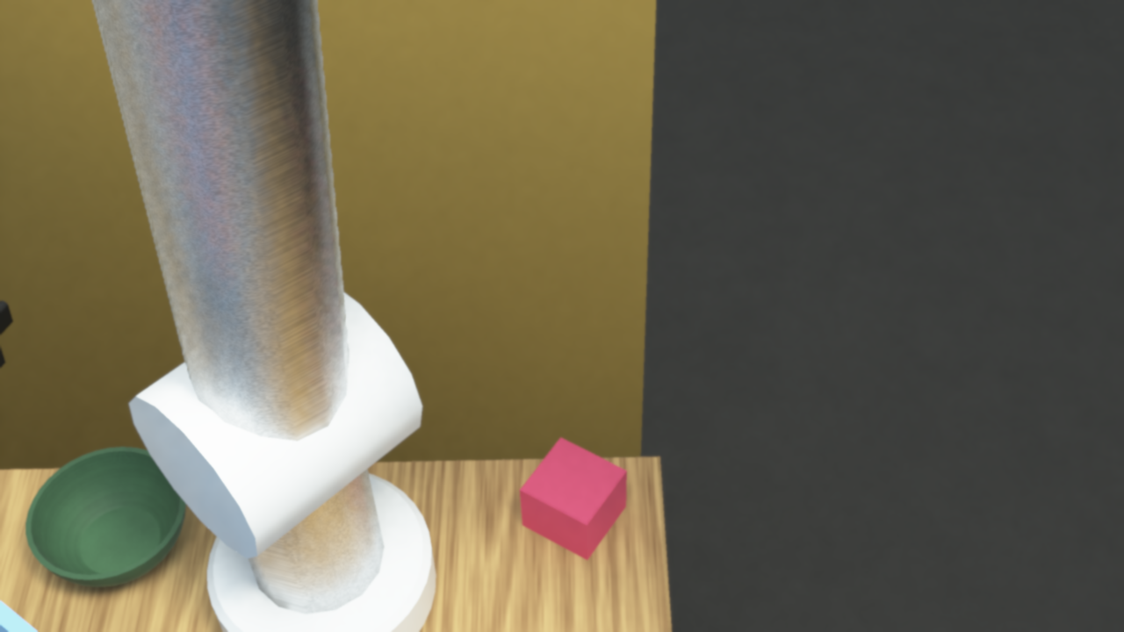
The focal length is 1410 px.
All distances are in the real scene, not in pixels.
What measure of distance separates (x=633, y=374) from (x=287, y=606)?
1.850 feet

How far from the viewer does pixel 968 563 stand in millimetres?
1761

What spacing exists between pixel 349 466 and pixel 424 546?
12.7 centimetres

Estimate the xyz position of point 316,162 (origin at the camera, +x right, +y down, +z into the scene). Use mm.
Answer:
(-86, -54, 496)

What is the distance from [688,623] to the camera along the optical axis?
1.72 metres

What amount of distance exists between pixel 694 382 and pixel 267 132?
1.53 metres

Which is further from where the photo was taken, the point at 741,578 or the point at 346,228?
the point at 741,578

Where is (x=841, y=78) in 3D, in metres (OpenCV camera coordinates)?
(0.472, -0.401, 2.385)

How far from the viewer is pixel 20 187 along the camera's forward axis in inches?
41.90

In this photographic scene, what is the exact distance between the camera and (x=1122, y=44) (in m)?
2.43

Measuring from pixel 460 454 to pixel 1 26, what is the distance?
22.46 inches

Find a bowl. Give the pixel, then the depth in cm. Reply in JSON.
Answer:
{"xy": [104, 518], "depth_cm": 80.0}

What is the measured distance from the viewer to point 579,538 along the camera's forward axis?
76.7cm

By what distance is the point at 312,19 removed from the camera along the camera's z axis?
1.481 feet

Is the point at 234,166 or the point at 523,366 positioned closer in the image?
the point at 234,166

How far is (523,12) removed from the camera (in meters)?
0.95

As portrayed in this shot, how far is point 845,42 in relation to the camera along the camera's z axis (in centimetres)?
244.8

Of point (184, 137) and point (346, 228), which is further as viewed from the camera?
point (346, 228)
